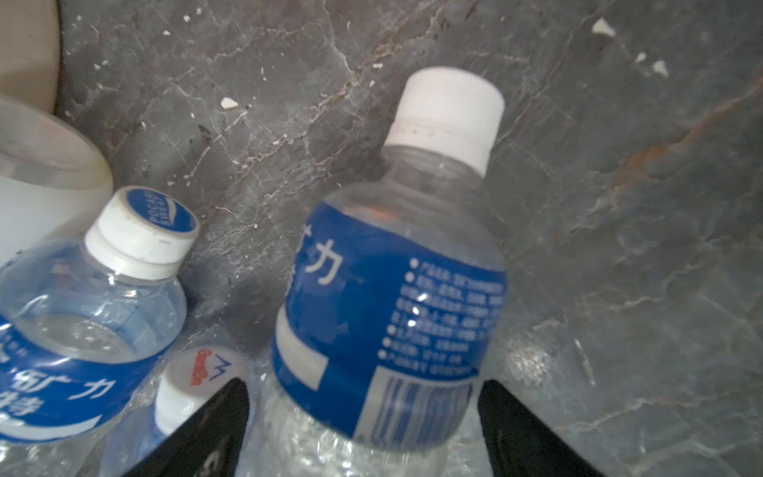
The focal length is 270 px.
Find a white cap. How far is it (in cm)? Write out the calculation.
Pixel: (451, 103)
Opposite edges: (400, 100), (497, 131)
Span in the image = sqrt((497 - 400)^2 + (131 - 100)^2) = 102 px
Actual span ≈ 2.8 cm
Distance from the camera = focal length * actual span / span in the image = 270 * 2.8 / 102 = 7.4 cm
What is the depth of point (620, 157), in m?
0.101
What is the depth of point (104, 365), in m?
0.095
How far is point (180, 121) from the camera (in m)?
0.138
